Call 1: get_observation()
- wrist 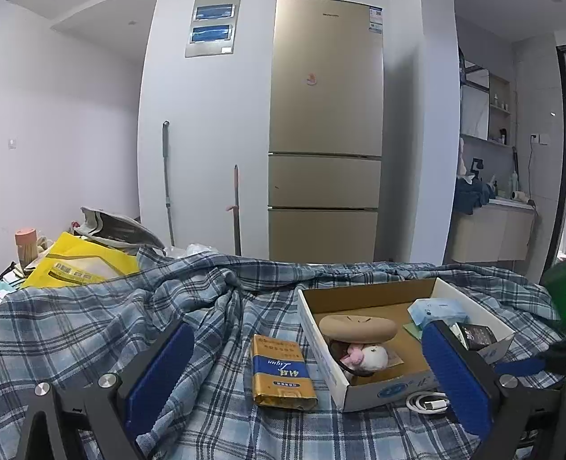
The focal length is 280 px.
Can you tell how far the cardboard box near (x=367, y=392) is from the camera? Roughly 197 mm.
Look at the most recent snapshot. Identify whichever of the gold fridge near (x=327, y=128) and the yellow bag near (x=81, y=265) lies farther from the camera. The gold fridge is further.
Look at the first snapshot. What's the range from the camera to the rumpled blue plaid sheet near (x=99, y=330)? It's roughly 246 mm from the lens.
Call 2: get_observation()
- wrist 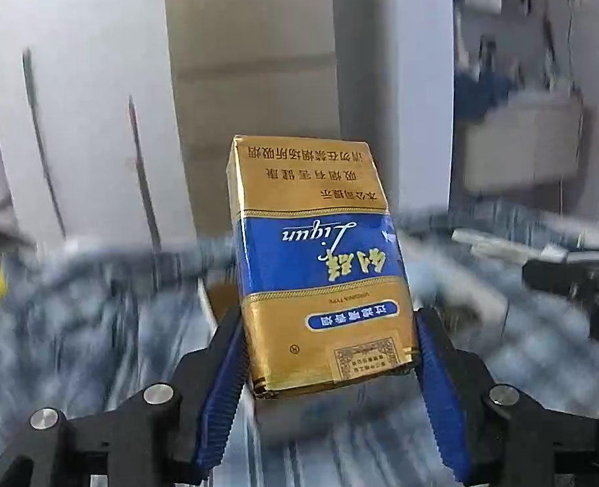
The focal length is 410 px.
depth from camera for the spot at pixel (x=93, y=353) Somewhere near 333 mm.
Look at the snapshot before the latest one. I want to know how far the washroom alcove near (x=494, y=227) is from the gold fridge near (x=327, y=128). Approximately 1229 mm.
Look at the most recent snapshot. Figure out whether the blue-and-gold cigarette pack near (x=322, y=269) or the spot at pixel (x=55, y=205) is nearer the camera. It's the blue-and-gold cigarette pack near (x=322, y=269).
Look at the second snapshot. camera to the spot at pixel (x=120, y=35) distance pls Maybe 1432 mm.
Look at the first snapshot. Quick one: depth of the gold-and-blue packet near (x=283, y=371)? Maybe 239 mm.
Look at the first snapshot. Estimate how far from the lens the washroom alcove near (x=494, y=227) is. Maybe 1362 mm.
